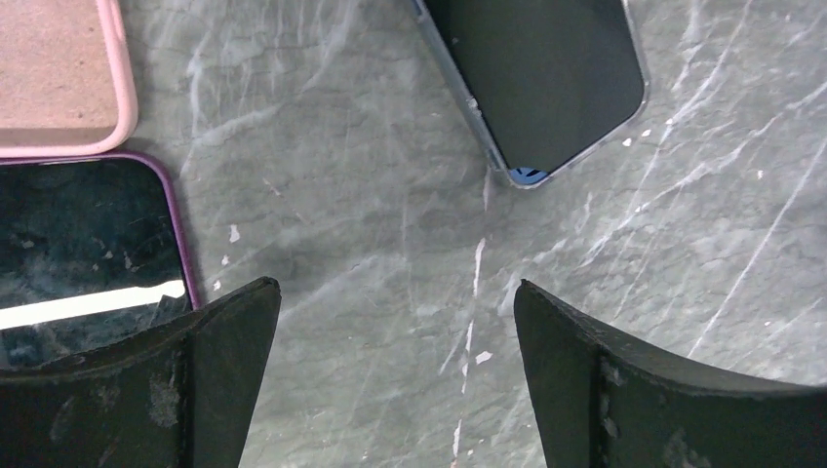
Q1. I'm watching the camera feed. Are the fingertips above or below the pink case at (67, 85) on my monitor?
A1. below

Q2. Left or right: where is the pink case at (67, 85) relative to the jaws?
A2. left

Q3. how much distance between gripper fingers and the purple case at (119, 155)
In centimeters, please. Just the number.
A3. 9.8

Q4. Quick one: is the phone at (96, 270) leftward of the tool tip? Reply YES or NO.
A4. YES

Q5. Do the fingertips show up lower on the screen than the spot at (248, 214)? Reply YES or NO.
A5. YES

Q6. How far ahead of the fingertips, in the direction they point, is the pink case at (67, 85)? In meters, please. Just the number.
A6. 0.030

